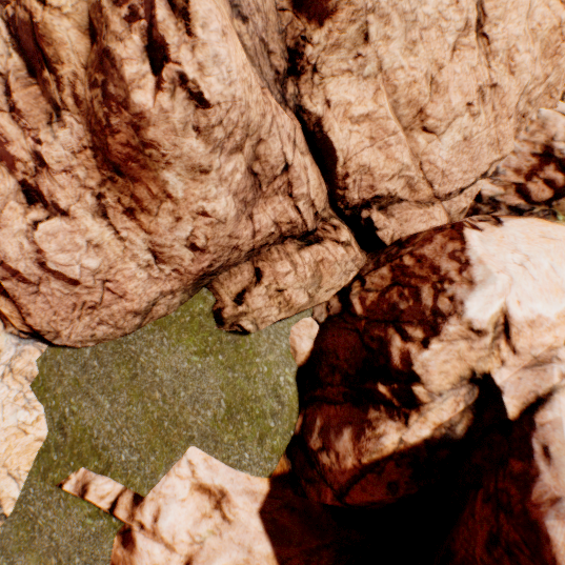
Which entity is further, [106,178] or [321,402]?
[321,402]

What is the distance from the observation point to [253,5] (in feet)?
15.7

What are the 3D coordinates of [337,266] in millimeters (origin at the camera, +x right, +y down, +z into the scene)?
(1103, -327, 6702)

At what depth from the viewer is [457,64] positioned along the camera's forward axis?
5.88 metres

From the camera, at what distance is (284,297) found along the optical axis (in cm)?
649

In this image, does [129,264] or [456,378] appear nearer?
[456,378]

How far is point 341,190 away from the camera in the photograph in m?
6.42

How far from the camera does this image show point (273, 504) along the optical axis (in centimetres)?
619

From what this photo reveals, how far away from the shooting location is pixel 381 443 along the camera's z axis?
17.6 ft

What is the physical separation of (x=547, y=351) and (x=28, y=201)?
8531 mm

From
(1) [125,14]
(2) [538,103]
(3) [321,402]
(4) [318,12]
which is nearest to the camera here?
(1) [125,14]

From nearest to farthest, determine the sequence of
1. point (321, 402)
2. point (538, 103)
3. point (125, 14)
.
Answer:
point (125, 14), point (321, 402), point (538, 103)

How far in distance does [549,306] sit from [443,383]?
2085 mm

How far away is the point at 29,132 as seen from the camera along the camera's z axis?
5093mm

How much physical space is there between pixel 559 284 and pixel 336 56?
523 cm

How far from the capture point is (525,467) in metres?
3.97

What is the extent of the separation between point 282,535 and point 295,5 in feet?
29.0

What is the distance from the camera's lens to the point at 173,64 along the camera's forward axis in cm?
397

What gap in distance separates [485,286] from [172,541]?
6.73 m

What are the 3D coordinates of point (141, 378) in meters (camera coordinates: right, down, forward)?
(-2.68, 1.81, 6.61)

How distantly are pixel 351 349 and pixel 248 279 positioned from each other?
2.33 meters

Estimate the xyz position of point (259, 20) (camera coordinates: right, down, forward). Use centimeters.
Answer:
(-35, -397, 492)

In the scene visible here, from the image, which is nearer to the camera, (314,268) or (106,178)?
(106,178)
